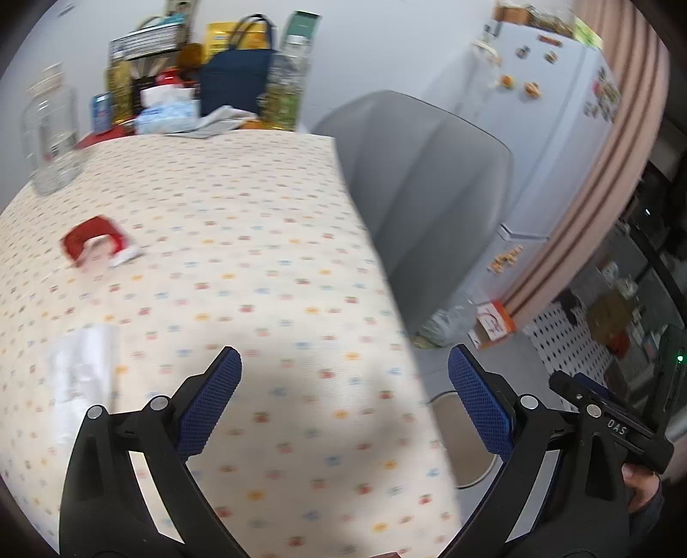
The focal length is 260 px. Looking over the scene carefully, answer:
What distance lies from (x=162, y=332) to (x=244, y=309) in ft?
0.231

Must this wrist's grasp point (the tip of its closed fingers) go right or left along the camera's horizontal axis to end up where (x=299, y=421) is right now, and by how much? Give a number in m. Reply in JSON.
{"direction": "left", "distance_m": 0.028}

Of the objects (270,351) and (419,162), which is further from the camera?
(419,162)

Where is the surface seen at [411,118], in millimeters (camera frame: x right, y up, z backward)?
(158, 358, -515)

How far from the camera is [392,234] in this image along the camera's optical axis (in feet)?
1.945

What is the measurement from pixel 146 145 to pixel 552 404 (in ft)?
6.430

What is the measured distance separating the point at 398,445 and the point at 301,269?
17.2cm

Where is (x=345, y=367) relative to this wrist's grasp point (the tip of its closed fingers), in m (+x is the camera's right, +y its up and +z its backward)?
(0.002, -0.034, -0.056)

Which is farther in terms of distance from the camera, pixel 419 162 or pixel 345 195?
pixel 419 162

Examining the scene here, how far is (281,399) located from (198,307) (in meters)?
0.098

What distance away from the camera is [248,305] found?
0.202 metres

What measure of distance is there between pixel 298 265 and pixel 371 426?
6.12 inches

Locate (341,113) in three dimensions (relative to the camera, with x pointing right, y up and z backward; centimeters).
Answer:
(-0.5, 38.4, -54.3)

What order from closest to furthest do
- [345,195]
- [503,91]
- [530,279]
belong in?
1. [345,195]
2. [503,91]
3. [530,279]

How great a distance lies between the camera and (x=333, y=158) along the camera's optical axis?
0.474 m

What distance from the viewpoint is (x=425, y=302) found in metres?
0.501

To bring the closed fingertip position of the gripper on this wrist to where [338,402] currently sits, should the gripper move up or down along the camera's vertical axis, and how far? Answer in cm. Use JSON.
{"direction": "down", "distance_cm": 5.3}

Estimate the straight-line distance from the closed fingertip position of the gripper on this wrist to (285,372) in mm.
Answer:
67

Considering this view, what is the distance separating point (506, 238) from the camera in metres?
0.858

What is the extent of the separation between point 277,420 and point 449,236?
432 mm

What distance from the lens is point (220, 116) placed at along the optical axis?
18.86 inches

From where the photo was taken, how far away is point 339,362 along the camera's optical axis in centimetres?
18.9

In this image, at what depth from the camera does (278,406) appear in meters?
0.154

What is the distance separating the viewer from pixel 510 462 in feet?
0.136

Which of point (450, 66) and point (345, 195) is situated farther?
point (450, 66)

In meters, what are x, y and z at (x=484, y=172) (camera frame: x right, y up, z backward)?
(0.265, 0.193, -0.419)

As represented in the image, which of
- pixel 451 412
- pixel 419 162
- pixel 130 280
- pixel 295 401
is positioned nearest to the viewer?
pixel 295 401
